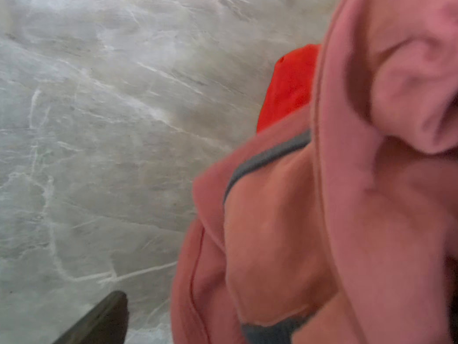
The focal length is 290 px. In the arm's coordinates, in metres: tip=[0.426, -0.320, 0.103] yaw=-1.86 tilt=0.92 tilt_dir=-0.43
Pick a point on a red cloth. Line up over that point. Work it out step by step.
Red cloth: pixel (290, 89)
Going straight down, the gripper lands at: (243, 302)
Offset right in the image ≈ 0.027 m
Offset up in the image ≈ 0.128 m
Image right, in the arm's axes = (cos(yaw), sin(yaw)) = (cos(-1.86), sin(-1.86)) = (-0.285, -0.958)
Image up, in the arm's axes = (-sin(yaw), cos(yaw)) = (0.958, -0.285)
Move = offset right * image right + offset up * image up = 0.027 * (-0.285, -0.958) + 0.128 * (0.958, -0.285) = (0.115, -0.062) m
Target = tip + move = (0.426, -0.320) + (0.115, -0.062) = (0.541, -0.382) m
Distance to move = sqrt(0.115^2 + (-0.062)^2) = 0.131 m
Lined up before the move (within 0.02 m)? 0.131 >= 0.02, so no
